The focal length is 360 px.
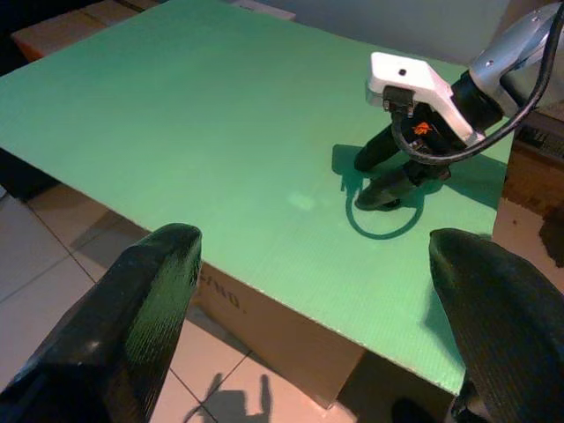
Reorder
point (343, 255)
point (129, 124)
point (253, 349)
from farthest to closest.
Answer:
1. point (253, 349)
2. point (129, 124)
3. point (343, 255)

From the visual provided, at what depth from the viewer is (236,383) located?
0.75 metres

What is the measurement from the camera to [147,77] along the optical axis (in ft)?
1.51

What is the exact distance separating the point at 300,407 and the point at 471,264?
0.75 metres

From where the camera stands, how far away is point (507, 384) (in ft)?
0.22

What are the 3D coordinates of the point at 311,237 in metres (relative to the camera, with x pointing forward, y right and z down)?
(0.314, 0.023, 0.022)

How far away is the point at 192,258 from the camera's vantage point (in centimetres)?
9.5

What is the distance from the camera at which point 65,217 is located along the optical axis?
928mm

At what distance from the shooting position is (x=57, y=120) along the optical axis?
398mm

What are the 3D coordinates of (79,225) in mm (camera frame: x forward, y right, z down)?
(917, -524, 34)

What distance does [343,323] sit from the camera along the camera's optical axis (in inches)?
10.55

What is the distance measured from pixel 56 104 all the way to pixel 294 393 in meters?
0.66

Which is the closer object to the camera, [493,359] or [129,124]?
[493,359]

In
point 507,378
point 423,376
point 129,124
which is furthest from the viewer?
point 129,124

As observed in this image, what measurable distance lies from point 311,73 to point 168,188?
0.26 metres

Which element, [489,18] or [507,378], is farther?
[489,18]

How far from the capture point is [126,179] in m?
0.35

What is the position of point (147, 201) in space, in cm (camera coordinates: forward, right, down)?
(33.1, -12.6, -1.0)

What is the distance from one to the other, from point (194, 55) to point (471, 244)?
0.50m

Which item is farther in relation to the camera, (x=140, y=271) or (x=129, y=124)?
(x=129, y=124)

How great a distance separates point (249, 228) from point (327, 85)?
0.805 ft

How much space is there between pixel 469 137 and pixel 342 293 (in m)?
0.15

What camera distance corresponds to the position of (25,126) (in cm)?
38.8
